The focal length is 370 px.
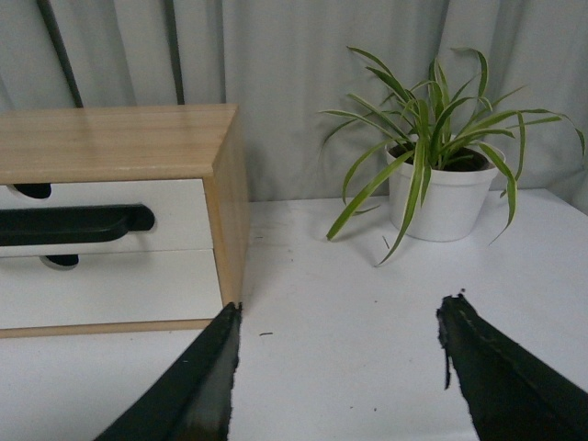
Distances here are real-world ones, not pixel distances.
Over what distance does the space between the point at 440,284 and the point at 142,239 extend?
0.398 m

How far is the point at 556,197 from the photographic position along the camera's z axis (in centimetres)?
73.0

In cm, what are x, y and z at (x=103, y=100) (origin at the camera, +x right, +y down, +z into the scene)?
(-31.2, -20.3, 59.2)

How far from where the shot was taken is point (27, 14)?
52.1 centimetres

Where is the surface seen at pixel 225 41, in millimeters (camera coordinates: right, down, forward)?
(-105, -279, 554)

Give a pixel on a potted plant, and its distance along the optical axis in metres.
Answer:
[440,188], 0.541 metres

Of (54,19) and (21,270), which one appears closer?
(21,270)

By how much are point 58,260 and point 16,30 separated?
14.89 inches

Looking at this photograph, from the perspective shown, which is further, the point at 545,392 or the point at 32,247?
the point at 32,247

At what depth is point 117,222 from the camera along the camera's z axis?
33.2cm

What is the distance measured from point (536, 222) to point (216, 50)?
0.624 metres

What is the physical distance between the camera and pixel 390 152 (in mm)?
623

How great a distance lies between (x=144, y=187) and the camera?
0.341m

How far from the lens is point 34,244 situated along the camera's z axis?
33.4cm

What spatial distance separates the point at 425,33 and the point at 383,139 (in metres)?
0.181

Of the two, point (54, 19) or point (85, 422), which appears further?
point (54, 19)

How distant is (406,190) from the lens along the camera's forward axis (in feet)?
1.911

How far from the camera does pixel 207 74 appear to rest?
580 millimetres
